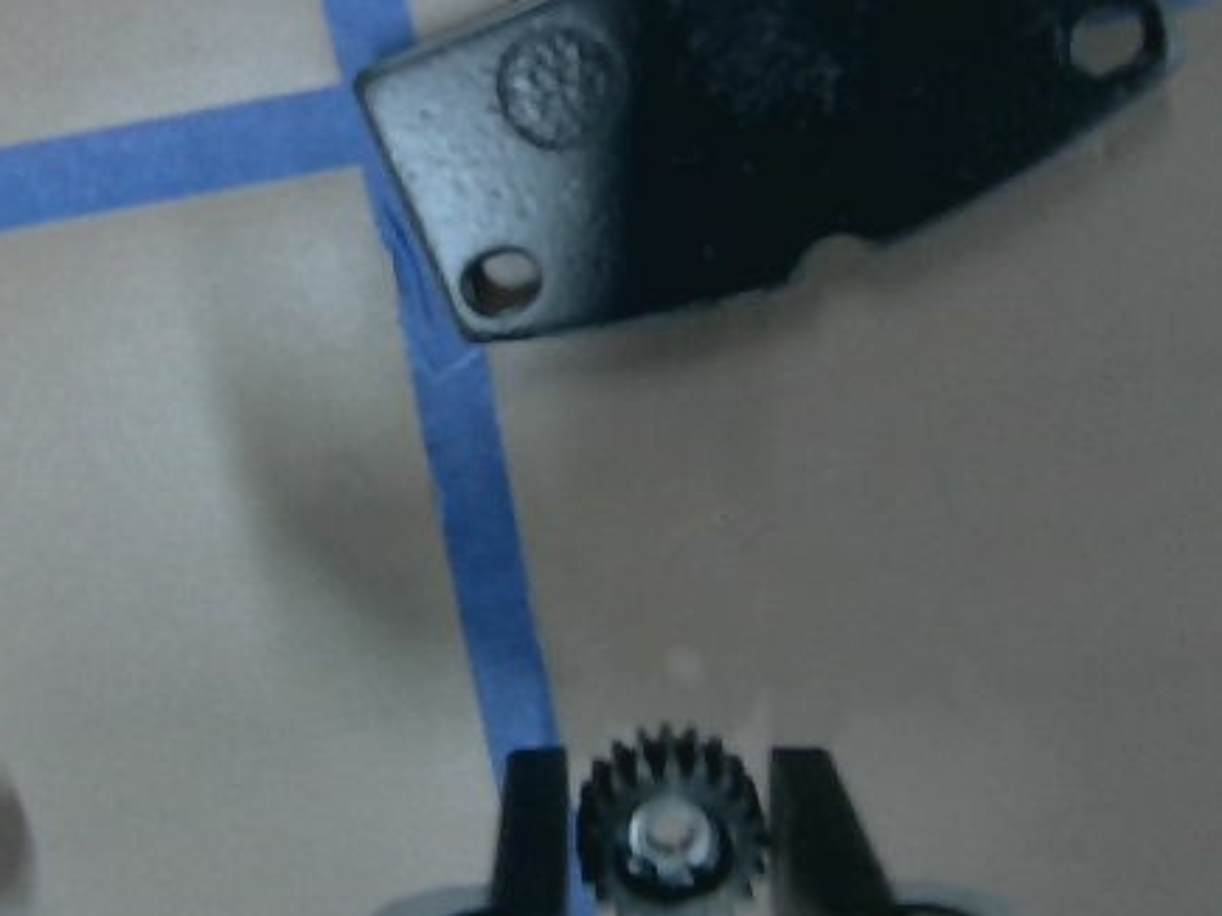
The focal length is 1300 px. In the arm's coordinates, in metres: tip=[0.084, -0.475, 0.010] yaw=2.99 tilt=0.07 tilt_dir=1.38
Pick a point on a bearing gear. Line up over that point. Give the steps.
Bearing gear: pixel (667, 807)
Where the gripper would land: (667, 829)
Error right in the image: about -0.001 m
Error up in the image: about 0.009 m
Image right, in the arm's axes = (cos(yaw), sin(yaw)) = (cos(2.99), sin(2.99)) = (-0.989, 0.151)
Image up, in the arm's axes = (-sin(yaw), cos(yaw)) = (-0.151, -0.989)
Move = error right * image right + error up * image up = -0.001 * (-0.989, 0.151) + 0.009 * (-0.151, -0.989) = (0.000, -0.009) m
Goal = tip + move = (0.084, -0.475) + (0.000, -0.009) = (0.084, -0.484) m
Distance to move = sqrt(0.000^2 + (-0.009)^2) = 0.009 m
Lined up to begin with (within 0.02 m)? 0.009 < 0.02, so yes
